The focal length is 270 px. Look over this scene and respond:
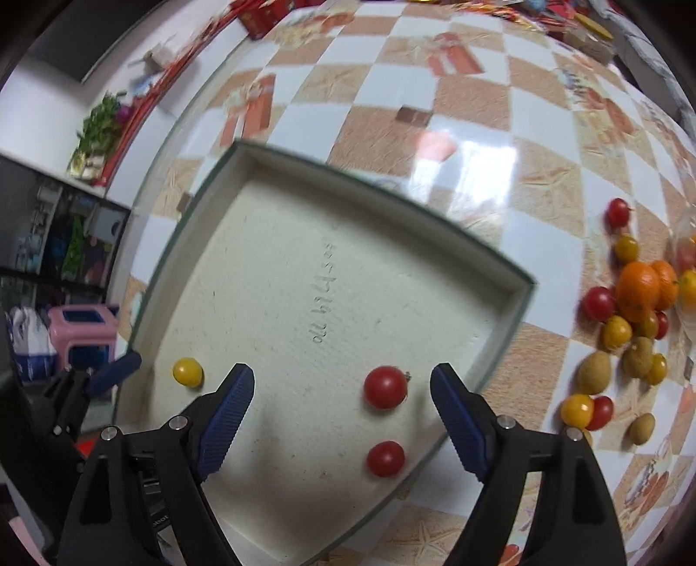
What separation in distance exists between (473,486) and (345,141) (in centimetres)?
25.3

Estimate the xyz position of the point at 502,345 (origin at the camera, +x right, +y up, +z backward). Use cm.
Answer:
(7.2, -2.2, -10.4)

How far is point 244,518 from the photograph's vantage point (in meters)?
0.158

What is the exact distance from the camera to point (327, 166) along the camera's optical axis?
0.445 feet

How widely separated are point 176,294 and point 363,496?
0.673 feet

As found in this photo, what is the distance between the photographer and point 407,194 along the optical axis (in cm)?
15.7

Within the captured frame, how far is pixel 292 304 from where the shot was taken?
6.45 inches

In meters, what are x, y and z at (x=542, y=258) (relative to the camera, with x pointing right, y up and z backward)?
(0.123, 0.024, -0.129)

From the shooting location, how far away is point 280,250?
171 millimetres

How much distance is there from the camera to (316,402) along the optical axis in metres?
0.153

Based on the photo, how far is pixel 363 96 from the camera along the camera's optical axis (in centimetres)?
17.7

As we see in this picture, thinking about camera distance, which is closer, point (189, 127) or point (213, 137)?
point (213, 137)

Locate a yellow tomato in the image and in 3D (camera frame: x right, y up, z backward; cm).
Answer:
(188, 371), at (-10.9, -5.3, -16.3)

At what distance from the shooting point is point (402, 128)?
0.164 metres

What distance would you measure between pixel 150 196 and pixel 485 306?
1540 millimetres

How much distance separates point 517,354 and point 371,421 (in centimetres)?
9.4

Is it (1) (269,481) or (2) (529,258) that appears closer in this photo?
(2) (529,258)

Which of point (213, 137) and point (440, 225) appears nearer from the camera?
point (440, 225)
